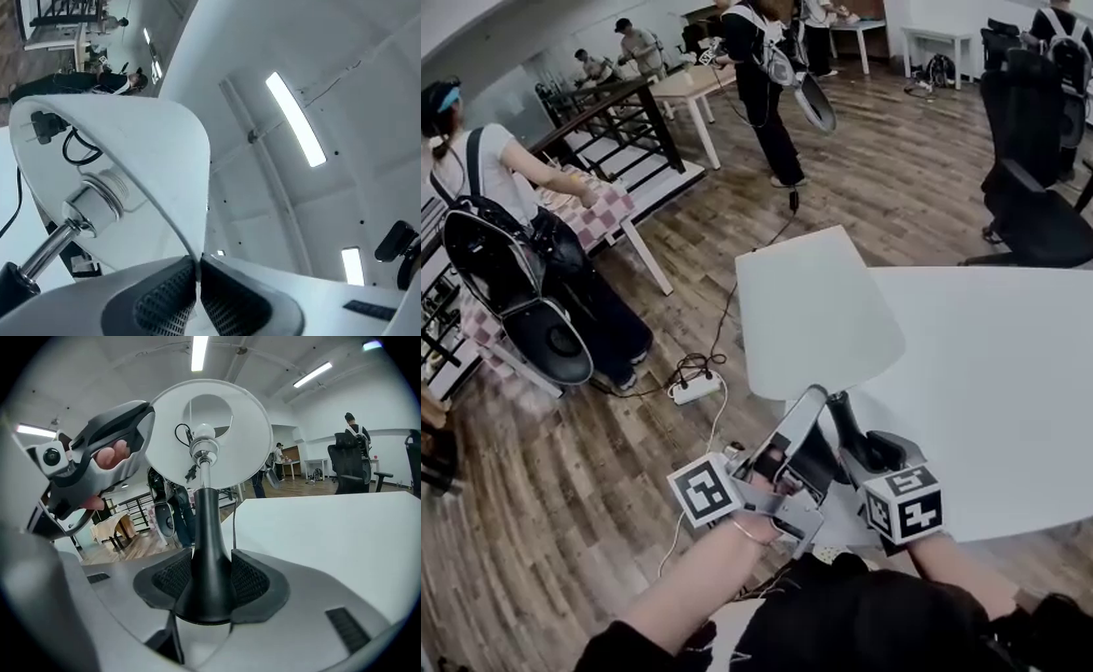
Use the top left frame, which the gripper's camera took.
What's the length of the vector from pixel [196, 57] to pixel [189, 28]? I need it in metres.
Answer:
approx. 0.568 metres
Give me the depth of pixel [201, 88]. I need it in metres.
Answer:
approx. 3.295 metres
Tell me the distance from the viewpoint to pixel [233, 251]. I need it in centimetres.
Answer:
approx. 371.9 centimetres
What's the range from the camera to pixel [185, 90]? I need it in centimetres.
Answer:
approx. 315.6 centimetres
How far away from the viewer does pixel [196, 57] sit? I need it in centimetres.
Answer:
approx. 252.1 centimetres
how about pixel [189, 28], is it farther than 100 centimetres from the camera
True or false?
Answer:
true
